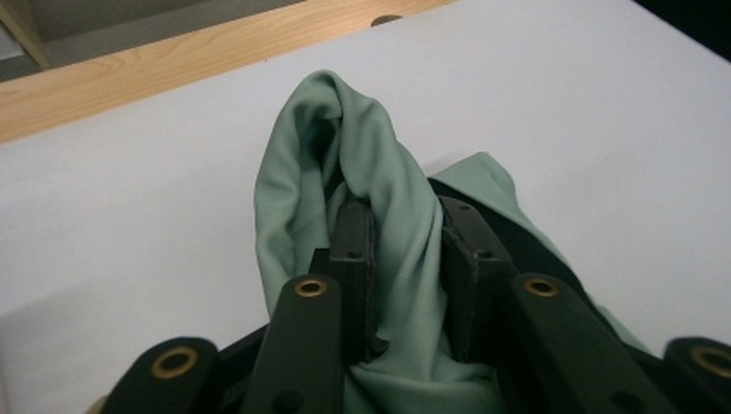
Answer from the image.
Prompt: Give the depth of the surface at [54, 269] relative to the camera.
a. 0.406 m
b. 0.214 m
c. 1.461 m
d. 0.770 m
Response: b

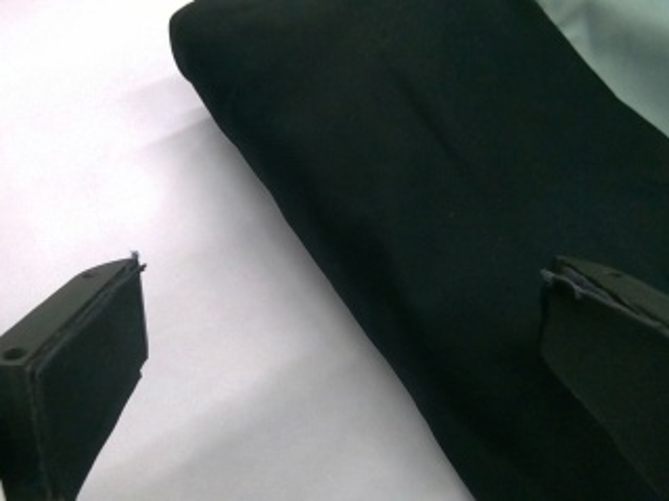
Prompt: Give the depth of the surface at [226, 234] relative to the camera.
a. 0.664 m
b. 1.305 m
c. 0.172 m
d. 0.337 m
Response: c

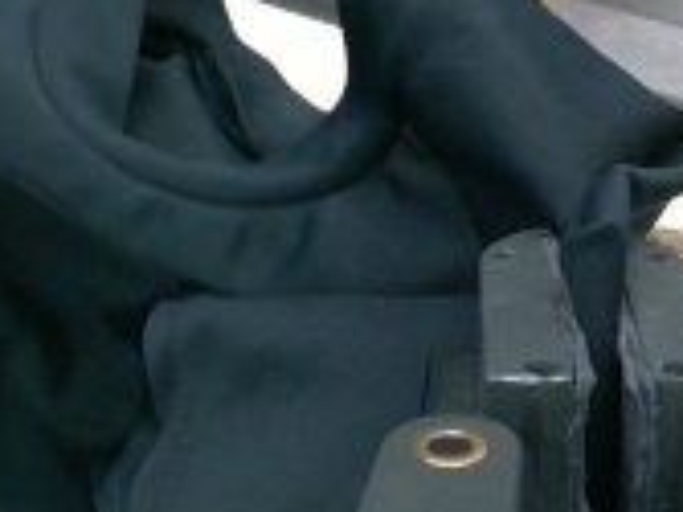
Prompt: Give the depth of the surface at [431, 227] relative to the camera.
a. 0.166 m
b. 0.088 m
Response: a

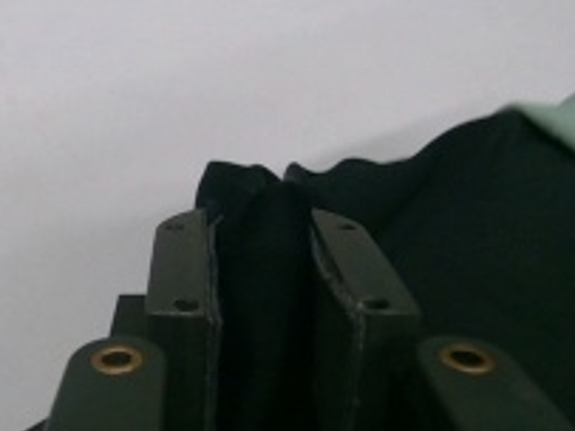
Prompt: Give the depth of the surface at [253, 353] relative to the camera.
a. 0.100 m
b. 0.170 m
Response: a

